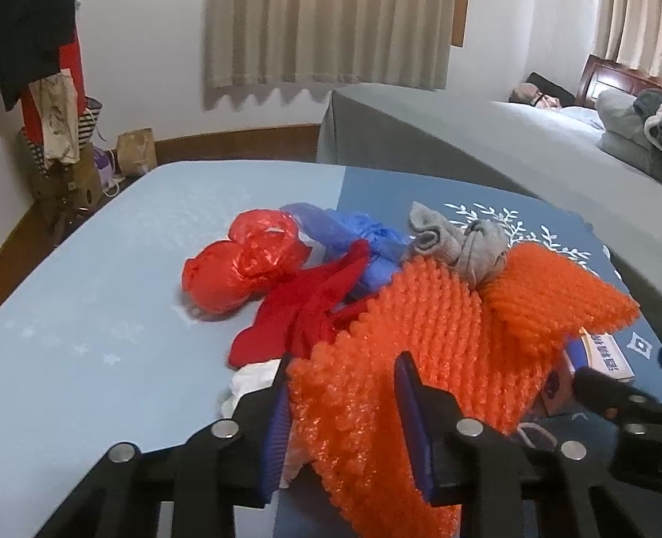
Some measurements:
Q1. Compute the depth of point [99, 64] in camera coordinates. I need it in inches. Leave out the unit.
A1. 54.7

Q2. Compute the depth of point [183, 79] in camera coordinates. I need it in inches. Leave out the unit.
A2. 65.1

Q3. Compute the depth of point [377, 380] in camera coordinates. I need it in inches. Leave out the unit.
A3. 5.0

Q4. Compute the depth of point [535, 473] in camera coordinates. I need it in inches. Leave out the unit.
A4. 2.3

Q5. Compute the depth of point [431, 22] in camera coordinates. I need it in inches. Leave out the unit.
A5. 71.5

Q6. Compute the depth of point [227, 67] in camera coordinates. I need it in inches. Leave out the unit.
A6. 65.3

